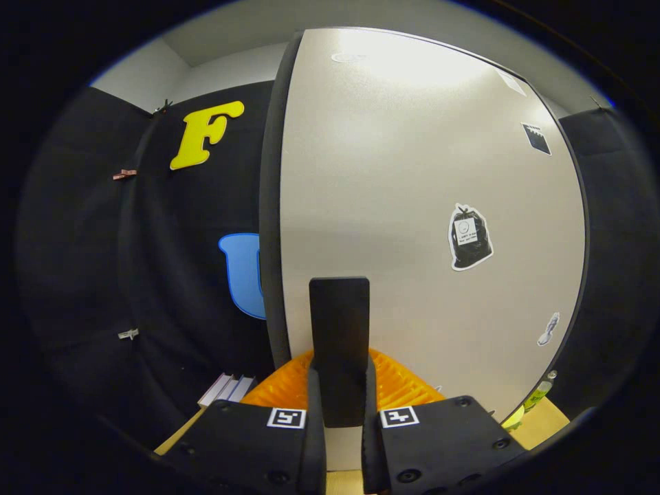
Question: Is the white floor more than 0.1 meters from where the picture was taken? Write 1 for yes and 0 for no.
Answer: There isn't a white floor in this view.

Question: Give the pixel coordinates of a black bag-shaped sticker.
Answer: column 470, row 237

